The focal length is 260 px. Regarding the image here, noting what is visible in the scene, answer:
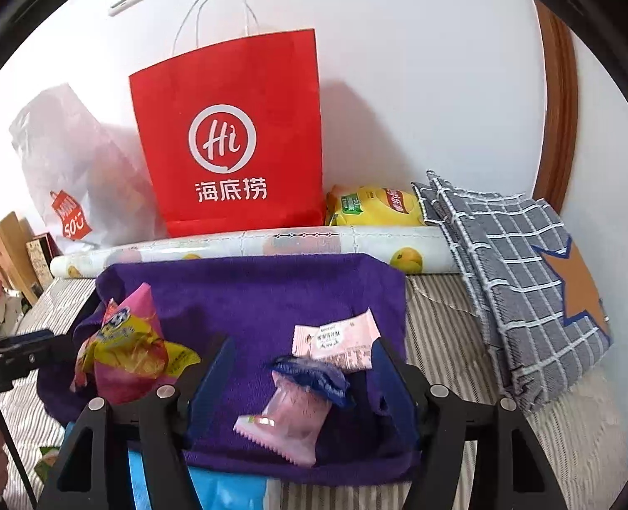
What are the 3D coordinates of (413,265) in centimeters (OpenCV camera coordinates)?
(11.4, 1.1, 27.7)

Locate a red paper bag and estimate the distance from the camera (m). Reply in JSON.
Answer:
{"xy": [232, 151], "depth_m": 0.265}

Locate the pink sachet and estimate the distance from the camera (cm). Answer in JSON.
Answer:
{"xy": [290, 422], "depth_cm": 13.2}

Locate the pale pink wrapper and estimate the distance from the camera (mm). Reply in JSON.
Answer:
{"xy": [336, 339], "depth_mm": 193}

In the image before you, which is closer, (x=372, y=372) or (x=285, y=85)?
(x=372, y=372)

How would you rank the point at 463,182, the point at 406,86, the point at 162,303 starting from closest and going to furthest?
1. the point at 162,303
2. the point at 406,86
3. the point at 463,182

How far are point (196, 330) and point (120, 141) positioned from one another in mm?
339

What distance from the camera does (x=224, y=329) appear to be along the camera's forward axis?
0.228 meters

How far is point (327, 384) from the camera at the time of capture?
142mm

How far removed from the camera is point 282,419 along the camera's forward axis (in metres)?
0.131

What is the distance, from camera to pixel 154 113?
22.9 centimetres

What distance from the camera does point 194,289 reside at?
26.9 cm

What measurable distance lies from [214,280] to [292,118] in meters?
0.196

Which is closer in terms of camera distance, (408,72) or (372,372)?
(372,372)

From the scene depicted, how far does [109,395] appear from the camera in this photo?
0.416ft

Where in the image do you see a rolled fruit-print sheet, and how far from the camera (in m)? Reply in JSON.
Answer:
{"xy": [265, 243], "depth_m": 0.275}

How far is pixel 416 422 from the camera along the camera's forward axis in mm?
61

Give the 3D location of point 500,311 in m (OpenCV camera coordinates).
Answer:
(0.166, 0.046, 0.178)

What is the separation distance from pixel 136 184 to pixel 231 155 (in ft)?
0.593

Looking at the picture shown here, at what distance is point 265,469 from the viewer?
0.100m

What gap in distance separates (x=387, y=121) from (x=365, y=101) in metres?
0.048
